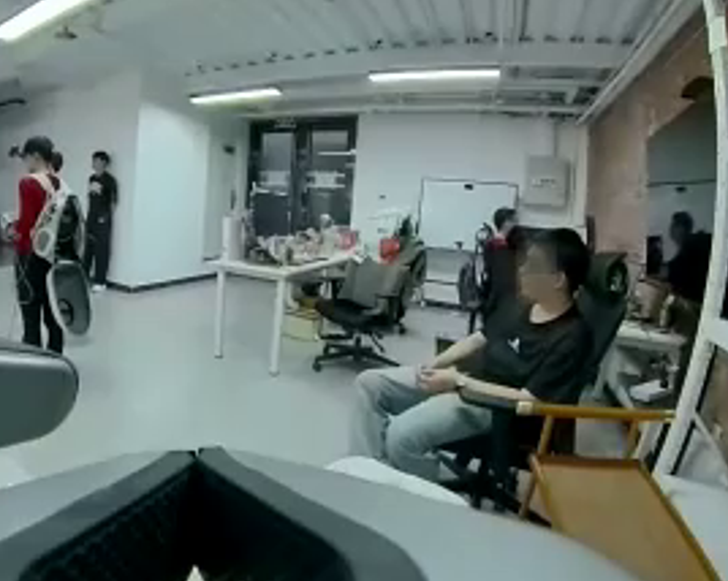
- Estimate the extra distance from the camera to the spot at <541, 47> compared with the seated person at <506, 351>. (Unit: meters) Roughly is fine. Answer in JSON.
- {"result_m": 2.1}
